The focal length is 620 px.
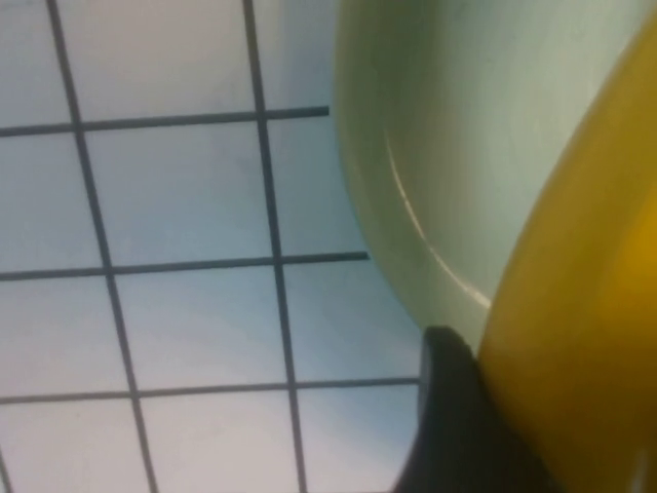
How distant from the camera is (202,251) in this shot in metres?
0.184

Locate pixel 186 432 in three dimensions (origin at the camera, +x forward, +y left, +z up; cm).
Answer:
(20.5, 4.6, -5.7)

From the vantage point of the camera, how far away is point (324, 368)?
0.197 m

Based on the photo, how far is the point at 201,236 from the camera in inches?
7.18

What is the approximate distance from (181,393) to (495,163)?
11.9 cm

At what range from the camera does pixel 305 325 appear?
0.630ft

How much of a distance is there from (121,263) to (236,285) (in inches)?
1.36

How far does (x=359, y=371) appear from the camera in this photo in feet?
0.646

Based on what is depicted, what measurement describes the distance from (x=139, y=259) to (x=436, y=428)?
0.128 metres

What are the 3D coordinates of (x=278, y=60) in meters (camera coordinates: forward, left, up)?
(0.165, 0.013, 0.053)

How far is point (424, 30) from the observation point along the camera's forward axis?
153 millimetres

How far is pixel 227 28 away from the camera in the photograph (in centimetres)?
16.3

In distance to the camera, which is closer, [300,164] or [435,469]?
[435,469]

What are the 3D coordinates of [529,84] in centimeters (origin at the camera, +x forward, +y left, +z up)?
(15.8, -5.1, 4.4)

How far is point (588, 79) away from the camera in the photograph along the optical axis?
155mm

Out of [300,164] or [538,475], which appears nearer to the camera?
[538,475]

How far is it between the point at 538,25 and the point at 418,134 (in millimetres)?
38

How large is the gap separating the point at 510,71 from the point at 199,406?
0.446ft

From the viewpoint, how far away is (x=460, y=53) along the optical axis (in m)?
0.155

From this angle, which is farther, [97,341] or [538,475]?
[97,341]

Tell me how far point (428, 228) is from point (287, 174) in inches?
1.66
